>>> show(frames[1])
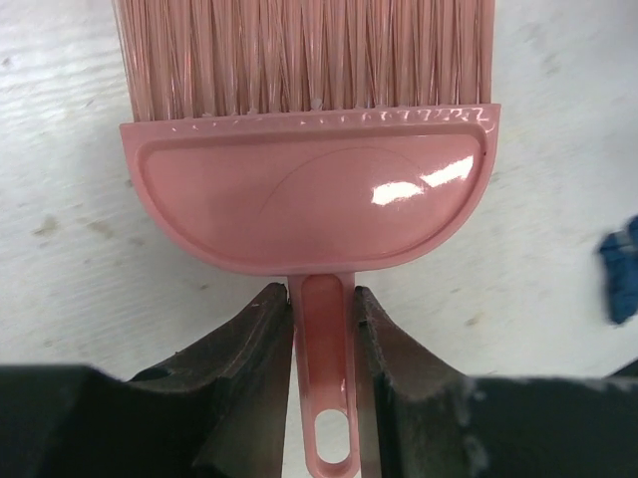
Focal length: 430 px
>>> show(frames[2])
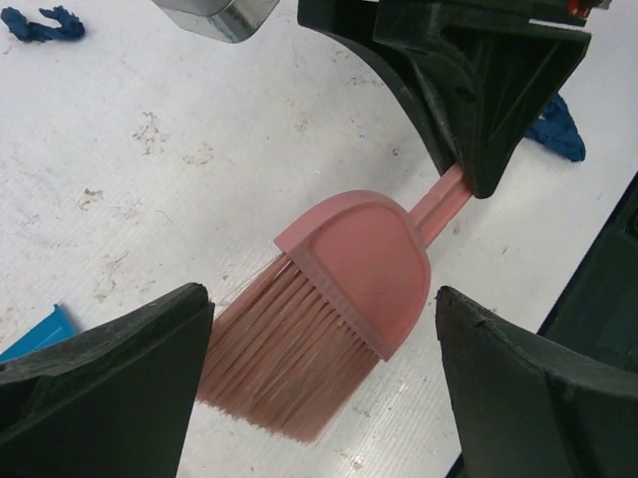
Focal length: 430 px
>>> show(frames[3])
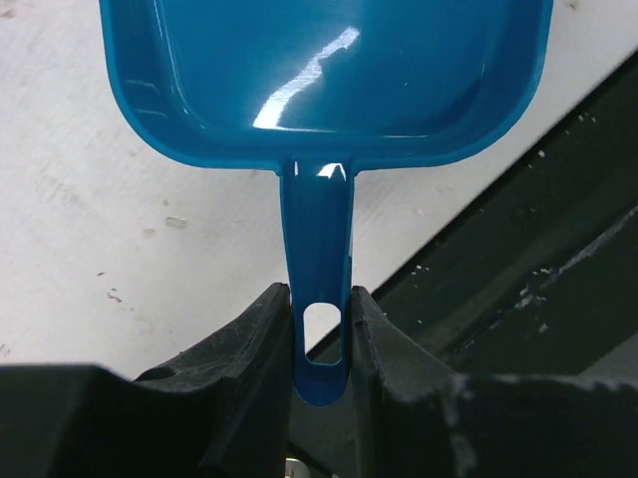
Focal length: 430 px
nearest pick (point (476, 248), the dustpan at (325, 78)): dustpan at (325, 78)
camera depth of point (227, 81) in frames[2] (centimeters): 37.2
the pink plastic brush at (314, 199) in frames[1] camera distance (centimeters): 13.5
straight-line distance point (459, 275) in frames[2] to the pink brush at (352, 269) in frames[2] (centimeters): 19.2
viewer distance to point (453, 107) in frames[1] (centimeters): 12.8
